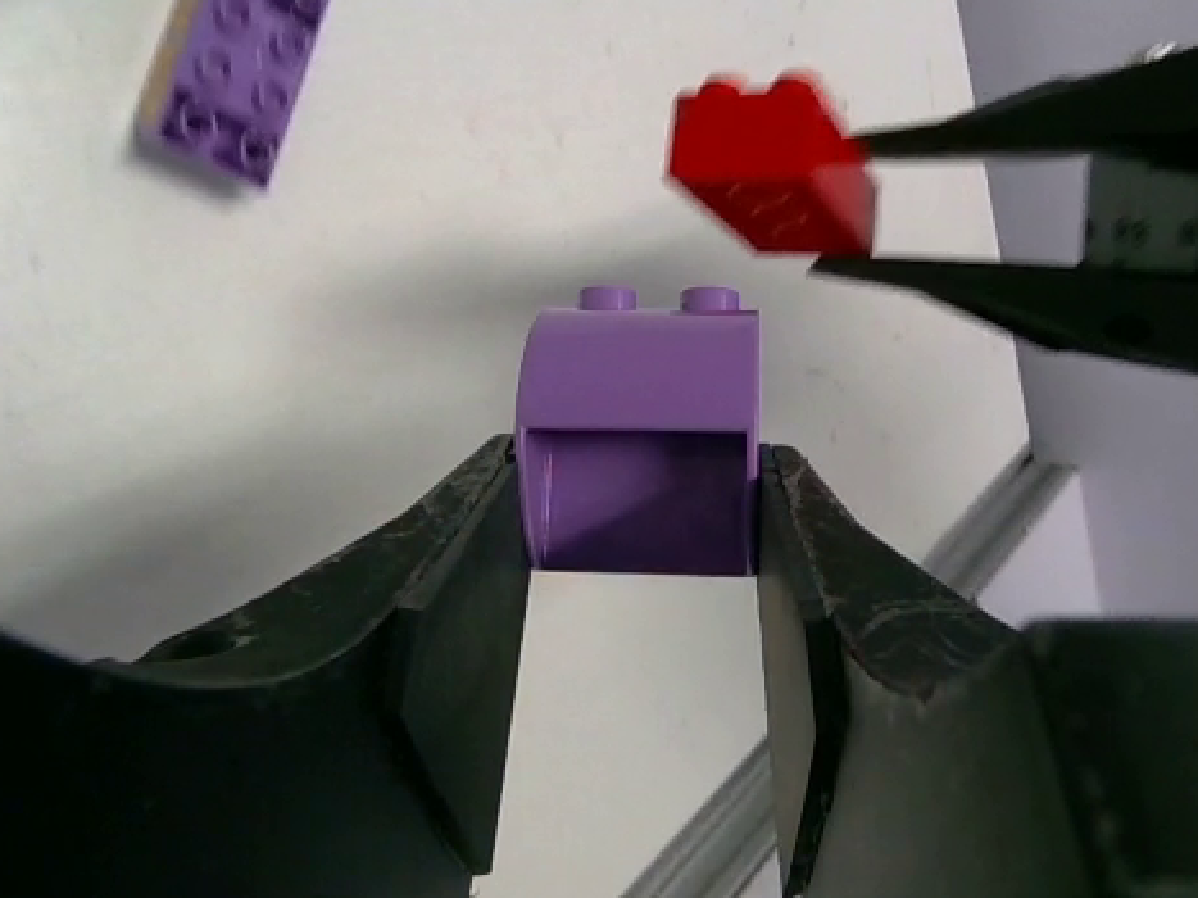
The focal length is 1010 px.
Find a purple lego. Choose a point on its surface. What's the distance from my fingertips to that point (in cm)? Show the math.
Where the fingertips would meet: at (645, 464), depth ~ 14.9 cm
Purple lego: at (634, 398), depth ~ 14.0 cm
Ahead = object depth - fingertip depth = 14.0 - 14.9 = -0.9 cm
Right of the fingertips ~ -0.1 cm
Down from the fingertips ~ -1.0 cm
Total distance = sqrt(ahead**2 + right**2 + down**2) = sqrt((-0.9)**2 + (-0.1)**2 + (-1.0)**2) = 1.3 cm
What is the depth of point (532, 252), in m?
0.362
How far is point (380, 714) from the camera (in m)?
0.073
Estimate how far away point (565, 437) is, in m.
0.144
